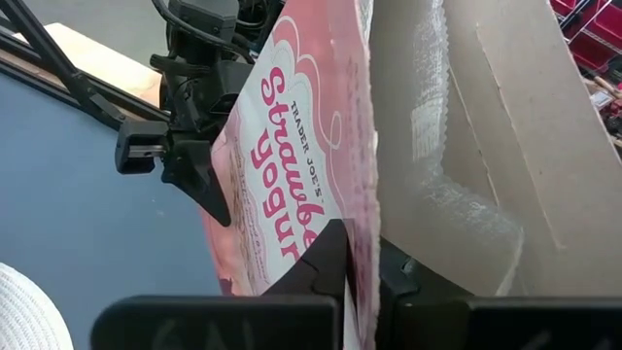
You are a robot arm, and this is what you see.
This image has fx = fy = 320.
[INFO] the surface at x=150, y=254 → the surface at x=63, y=97 length: 29.2 cm.
[INFO] the surface at x=603, y=56 → the surface at x=140, y=212 length: 472.3 cm.
[INFO] the surface at x=42, y=53 → the surface at x=238, y=332 length: 55.5 cm.
[INFO] further back: the surface at x=140, y=212 or the surface at x=238, y=332: The surface at x=140, y=212.
[INFO] the surface at x=42, y=53 depth estimate: 41.9 cm.
[INFO] depth margin the surface at x=603, y=56 over the surface at x=150, y=254: 302.0 cm.
[INFO] nearest pick (the surface at x=63, y=97, the surface at x=329, y=242): The surface at x=329, y=242.
